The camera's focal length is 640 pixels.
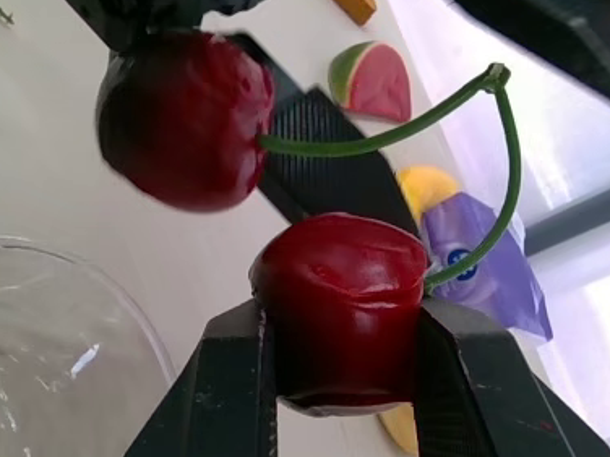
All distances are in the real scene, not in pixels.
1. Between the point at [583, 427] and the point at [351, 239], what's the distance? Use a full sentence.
Measured point to point, the point at [583, 427] and the point at [351, 239] are 3.8 centimetres apart.
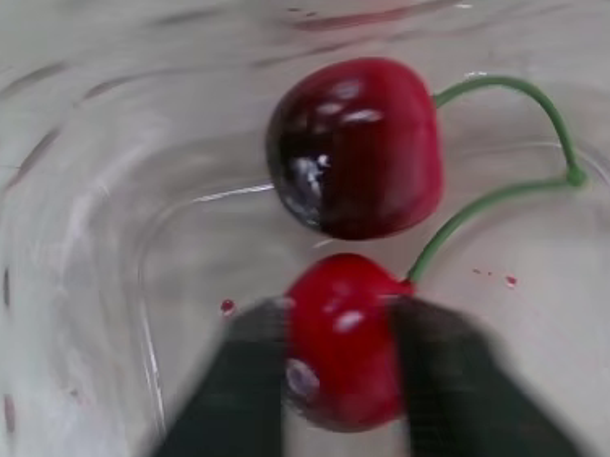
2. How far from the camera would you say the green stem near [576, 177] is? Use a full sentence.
The camera sees the green stem near [576, 177] at a depth of 12.5 centimetres.
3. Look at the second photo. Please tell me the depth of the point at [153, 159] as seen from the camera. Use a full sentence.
Seen from the camera, the point at [153, 159] lies at a depth of 12.5 centimetres.
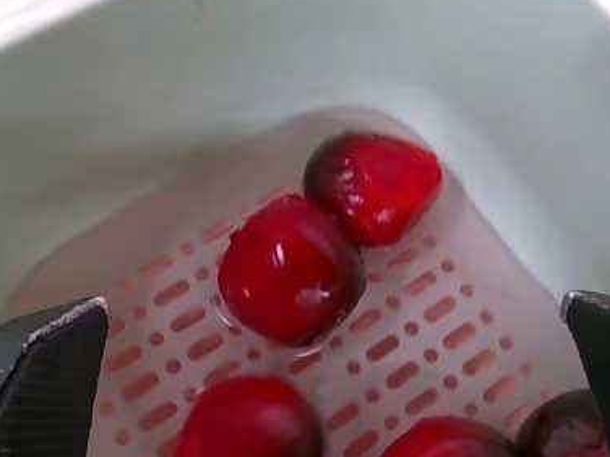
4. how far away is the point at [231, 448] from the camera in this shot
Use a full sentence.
Looking through the camera, the point at [231, 448] is about 12.3 centimetres away.
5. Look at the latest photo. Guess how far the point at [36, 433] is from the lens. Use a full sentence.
In camera coordinates, the point at [36, 433] has a depth of 6.8 centimetres.
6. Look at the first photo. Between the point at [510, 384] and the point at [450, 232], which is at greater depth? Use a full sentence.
Measured from the camera, the farther of the point at [510, 384] and the point at [450, 232] is the point at [450, 232].
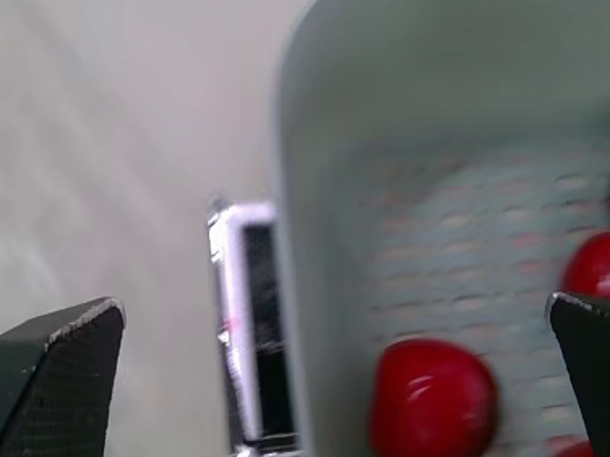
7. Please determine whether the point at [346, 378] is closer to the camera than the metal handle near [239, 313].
no
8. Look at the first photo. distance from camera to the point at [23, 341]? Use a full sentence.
The depth at the point at [23, 341] is 22.2 centimetres.
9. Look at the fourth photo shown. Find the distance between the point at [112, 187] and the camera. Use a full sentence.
The estimated depth of the point at [112, 187] from the camera is 16.9 centimetres.
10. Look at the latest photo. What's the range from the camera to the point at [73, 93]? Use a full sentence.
The point at [73, 93] is at a depth of 17.6 centimetres.
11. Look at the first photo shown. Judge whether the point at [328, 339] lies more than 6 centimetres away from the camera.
yes
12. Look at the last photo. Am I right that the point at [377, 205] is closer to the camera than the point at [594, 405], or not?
no
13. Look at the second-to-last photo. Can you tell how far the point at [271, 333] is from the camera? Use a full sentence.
The point at [271, 333] lies at roughly 14.1 centimetres from the camera.
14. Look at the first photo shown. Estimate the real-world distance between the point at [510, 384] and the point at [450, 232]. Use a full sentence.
The distance separating the point at [510, 384] and the point at [450, 232] is roughly 45.3 centimetres.
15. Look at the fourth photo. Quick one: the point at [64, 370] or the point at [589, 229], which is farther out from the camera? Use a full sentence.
Between the point at [589, 229] and the point at [64, 370], the more distant from the lens is the point at [589, 229].
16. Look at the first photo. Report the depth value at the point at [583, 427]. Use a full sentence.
The distance between the camera and the point at [583, 427] comes out to 6.4 centimetres.
